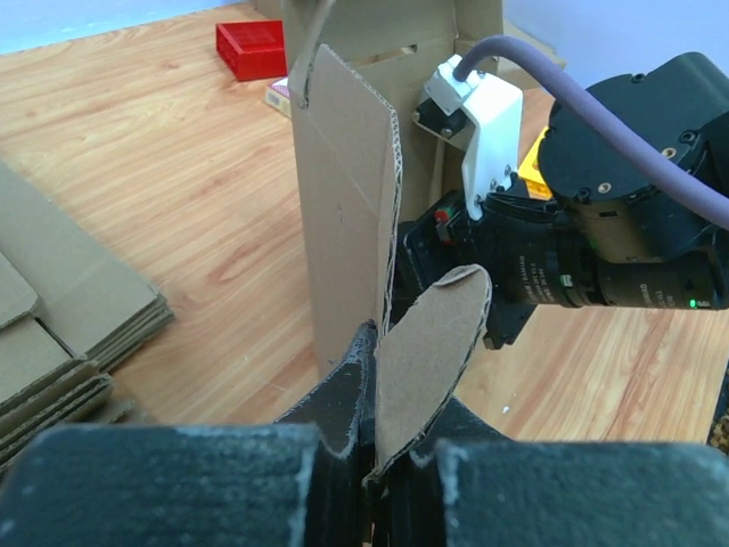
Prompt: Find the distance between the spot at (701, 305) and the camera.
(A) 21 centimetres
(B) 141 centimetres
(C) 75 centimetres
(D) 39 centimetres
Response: A

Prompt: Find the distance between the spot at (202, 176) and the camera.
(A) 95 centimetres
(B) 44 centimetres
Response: B

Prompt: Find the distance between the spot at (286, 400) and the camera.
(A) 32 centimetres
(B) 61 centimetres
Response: A

